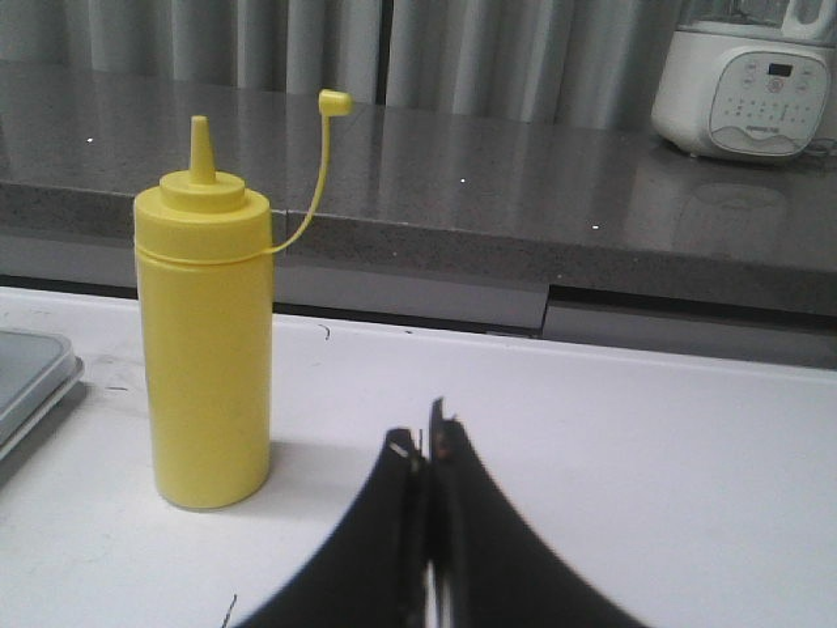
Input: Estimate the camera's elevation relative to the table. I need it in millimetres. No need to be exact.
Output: 260
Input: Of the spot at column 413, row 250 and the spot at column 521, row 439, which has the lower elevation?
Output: spot at column 521, row 439
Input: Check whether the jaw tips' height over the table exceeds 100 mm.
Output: Yes.
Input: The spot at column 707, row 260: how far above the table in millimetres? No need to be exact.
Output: 92
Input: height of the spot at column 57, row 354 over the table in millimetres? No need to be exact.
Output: 38
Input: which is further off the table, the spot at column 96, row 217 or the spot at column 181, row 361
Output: spot at column 181, row 361
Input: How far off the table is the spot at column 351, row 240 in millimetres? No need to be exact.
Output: 77
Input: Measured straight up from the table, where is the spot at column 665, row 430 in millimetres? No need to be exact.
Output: 0
